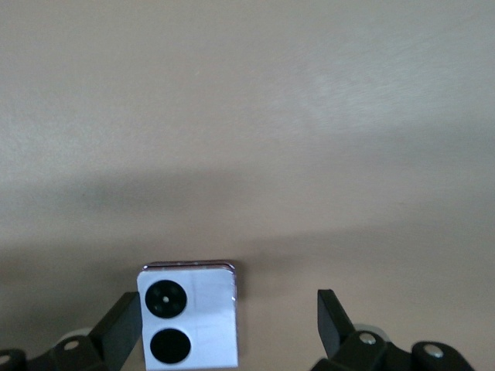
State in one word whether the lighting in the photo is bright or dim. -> dim
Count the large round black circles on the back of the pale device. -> two
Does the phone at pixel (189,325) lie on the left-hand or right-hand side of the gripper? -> left
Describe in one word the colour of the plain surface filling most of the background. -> beige
